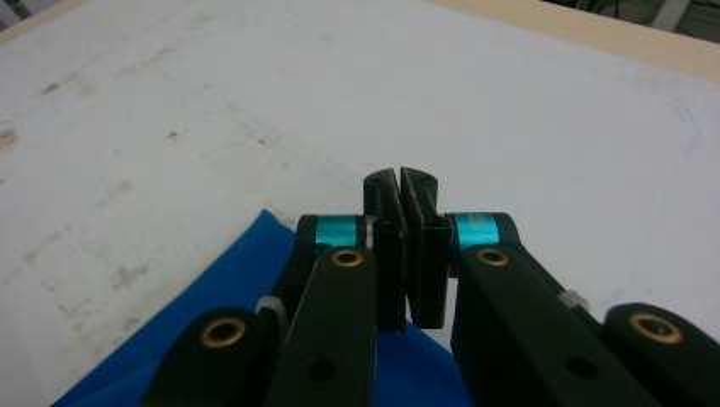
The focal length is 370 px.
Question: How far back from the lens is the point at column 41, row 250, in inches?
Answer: 9.2 in

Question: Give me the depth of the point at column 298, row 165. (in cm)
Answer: 24.4 cm

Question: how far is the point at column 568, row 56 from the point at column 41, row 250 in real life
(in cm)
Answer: 38.4 cm

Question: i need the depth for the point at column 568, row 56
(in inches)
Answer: 10.6 in

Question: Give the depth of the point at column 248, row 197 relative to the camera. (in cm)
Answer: 23.4 cm

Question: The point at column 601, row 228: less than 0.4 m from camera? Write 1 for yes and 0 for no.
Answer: 1

